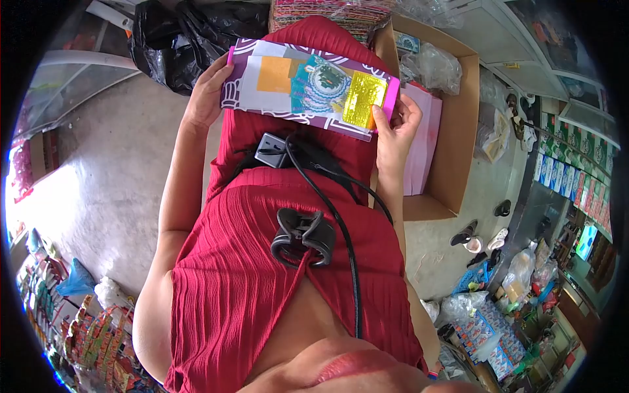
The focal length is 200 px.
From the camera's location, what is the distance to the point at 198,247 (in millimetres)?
175

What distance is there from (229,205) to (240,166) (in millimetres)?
176

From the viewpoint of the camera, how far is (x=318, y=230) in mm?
155

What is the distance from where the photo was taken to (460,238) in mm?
1112

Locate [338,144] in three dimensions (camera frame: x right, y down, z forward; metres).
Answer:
(0.040, -0.105, 0.354)

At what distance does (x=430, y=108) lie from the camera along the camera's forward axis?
72.5 centimetres

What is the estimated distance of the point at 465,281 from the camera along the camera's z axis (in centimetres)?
140.0

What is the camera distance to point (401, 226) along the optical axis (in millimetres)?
362

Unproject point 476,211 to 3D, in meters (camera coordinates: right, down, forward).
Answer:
(1.065, 0.060, 1.036)

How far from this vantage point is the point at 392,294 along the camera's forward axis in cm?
18.3

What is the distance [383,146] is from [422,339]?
283 millimetres

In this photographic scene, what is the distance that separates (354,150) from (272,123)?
15.6 cm

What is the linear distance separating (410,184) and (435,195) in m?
0.130

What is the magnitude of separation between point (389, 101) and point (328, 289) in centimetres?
31.9

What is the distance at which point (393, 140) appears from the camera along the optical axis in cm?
29.7

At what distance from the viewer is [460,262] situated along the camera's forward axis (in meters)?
1.270

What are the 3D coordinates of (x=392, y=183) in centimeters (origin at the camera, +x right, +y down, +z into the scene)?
(12.7, -3.2, 32.3)

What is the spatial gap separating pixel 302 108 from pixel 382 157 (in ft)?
0.513
